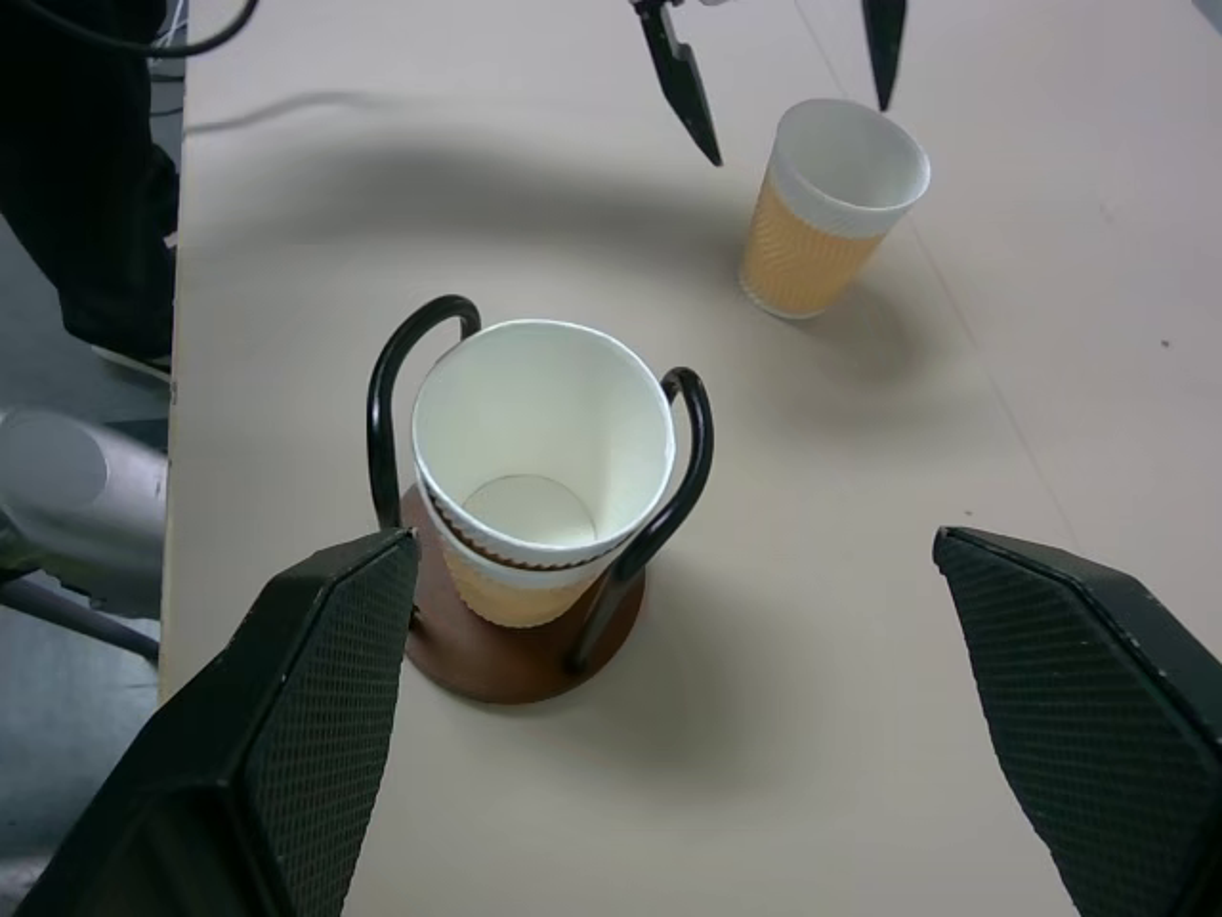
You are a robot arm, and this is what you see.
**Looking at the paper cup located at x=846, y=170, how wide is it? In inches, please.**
2.3

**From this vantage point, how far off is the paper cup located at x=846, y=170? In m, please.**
0.357

